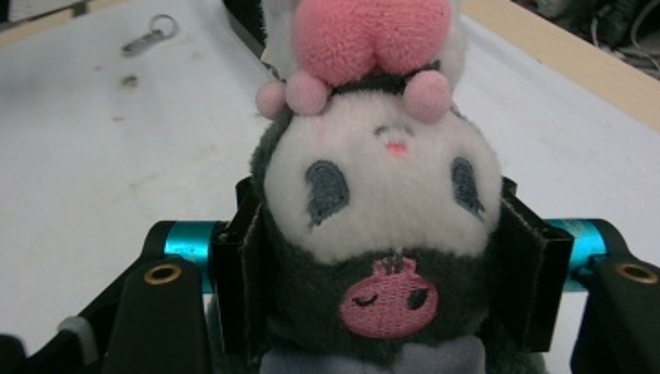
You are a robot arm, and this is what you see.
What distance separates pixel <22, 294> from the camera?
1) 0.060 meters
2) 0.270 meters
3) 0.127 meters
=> 2) 0.270 meters
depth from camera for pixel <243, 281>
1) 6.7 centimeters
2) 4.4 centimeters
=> 1) 6.7 centimeters
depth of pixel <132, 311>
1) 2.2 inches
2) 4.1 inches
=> 1) 2.2 inches
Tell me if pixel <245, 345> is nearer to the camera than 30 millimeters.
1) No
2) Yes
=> 1) No
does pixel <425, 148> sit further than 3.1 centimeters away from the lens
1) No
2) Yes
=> 2) Yes
